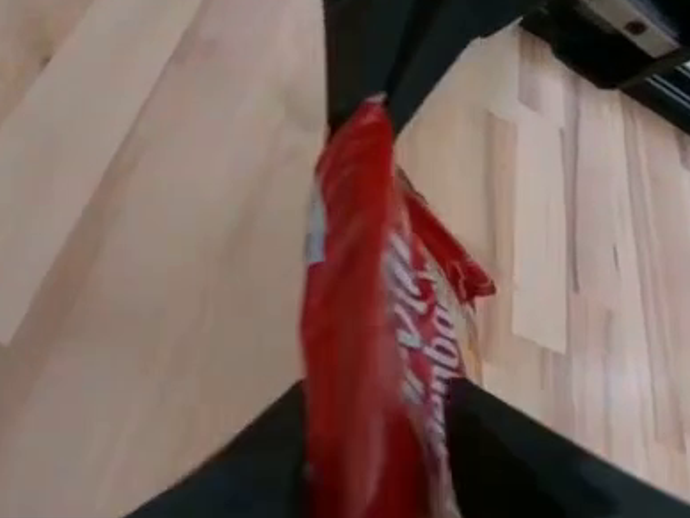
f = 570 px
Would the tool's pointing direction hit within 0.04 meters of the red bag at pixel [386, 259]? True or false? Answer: True.
